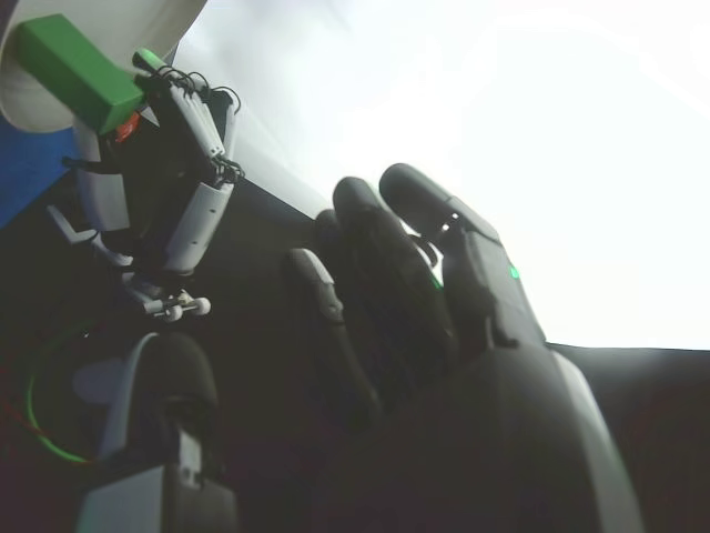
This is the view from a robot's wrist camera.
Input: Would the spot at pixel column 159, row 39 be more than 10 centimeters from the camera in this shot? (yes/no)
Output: Yes.
